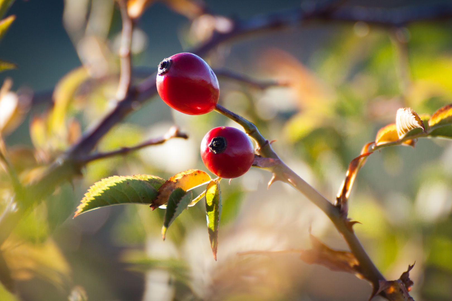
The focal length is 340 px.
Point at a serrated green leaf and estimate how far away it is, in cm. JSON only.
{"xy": [120, 191], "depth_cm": 7.7}
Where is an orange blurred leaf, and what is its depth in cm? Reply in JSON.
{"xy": [351, 179], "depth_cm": 8.3}
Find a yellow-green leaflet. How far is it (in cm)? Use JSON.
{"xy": [214, 213], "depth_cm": 7.6}
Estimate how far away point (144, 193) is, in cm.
7.8
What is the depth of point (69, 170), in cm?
11.2
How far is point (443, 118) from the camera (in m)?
0.082
